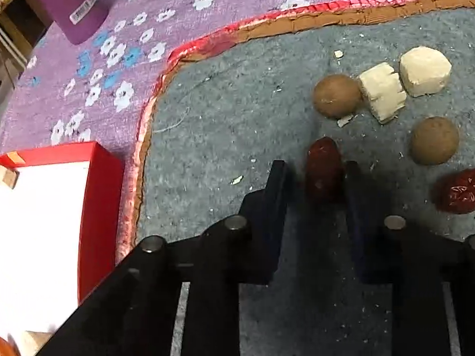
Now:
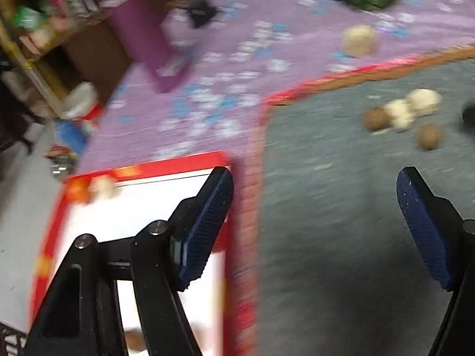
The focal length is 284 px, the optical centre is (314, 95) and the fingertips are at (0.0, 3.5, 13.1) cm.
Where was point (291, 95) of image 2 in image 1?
[207, 44]
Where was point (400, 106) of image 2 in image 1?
[382, 75]
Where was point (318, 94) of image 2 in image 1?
[247, 45]
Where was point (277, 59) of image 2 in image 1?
out of view
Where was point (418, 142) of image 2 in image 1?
[413, 151]
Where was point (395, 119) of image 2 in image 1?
[372, 101]
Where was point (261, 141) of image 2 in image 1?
[149, 123]
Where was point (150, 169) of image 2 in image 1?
[33, 157]
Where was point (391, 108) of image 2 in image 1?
[367, 78]
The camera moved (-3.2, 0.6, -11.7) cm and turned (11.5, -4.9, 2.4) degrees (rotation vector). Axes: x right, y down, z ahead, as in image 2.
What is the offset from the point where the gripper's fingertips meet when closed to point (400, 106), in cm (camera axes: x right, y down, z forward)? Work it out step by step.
Match in image 1: (382, 75)
Lens distortion: small
With the camera's turn undone = (382, 75) rotated by (-11.5, 4.9, -2.4) degrees = (409, 129)
Disparity in y = 129 - 106 = 23 px
Pixels from centre = 129 - 95 = 34 px
Depth = (focal length · move down - pixels from centre · move ahead) / disparity = (284 · 0.6 - 34 · (-11.7)) / 23 = (170.4 - (-397.8)) / 23 = 568.2 / 23 = 24.7 cm
Right of the camera ≈ 7.7 cm
Down from the camera ≈ 1.0 cm
From the fingertips = (right, down, depth) - fingertips = (7.7, 1.0, 24.7) - (0.0, 3.5, 13.1) = (7.7, -2.5, 11.6) cm
If I closed now, would that point be between the fingertips? no
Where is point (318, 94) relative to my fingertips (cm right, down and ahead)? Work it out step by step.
Match in image 1: (247, 45)
Lens distortion: small
With the camera's turn undone = (247, 45) rotated by (-11.5, 4.9, -2.4) degrees = (272, 105)
Disparity in x = 272 - 318 = -46 px
Pixels from centre = 272 - 314 = -42 px
Depth = (focal length · move right - pixels from centre · move ahead) / disparity = (284 · (-3.2) - (-42) · (-11.7)) / (-46) = (-908.8 - 491.4) / (-46) = -1400.2 / (-46) = 30.4 cm
Right of the camera = (x - centre x) · depth / focal length = (318 - 314) · 30.4 / 284 = 0.4 cm
Down from the camera = (y - centre y) · depth / focal length = (94 - 95) · 30.4 / 284 = -0.1 cm
From the fingertips = (right, down, depth) - fingertips = (0.4, -0.1, 30.4) - (0.0, 3.5, 13.1) = (0.4, -3.6, 17.3) cm
If I closed now, would that point be between the fingertips? no
